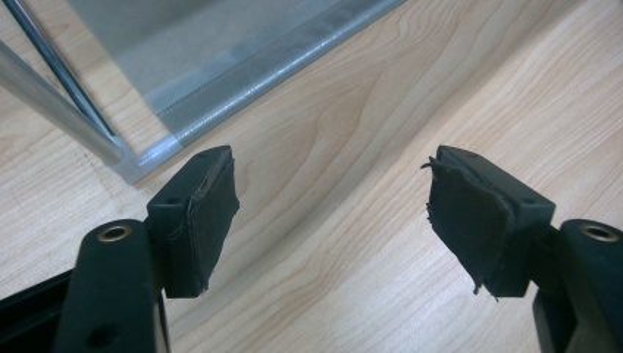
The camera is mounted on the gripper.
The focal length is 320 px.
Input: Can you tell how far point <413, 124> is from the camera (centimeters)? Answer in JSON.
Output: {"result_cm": 20.4}
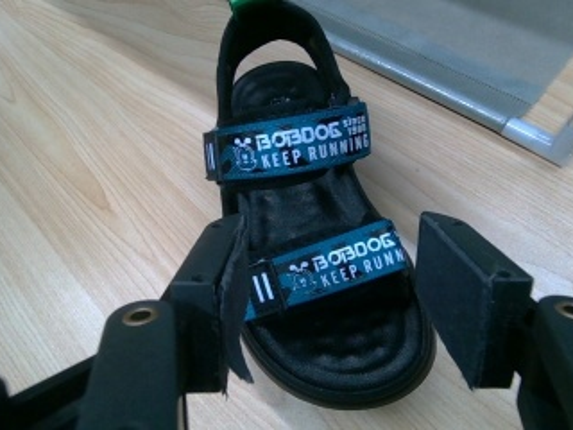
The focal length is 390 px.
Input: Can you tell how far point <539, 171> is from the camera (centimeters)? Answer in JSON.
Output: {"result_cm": 20.1}
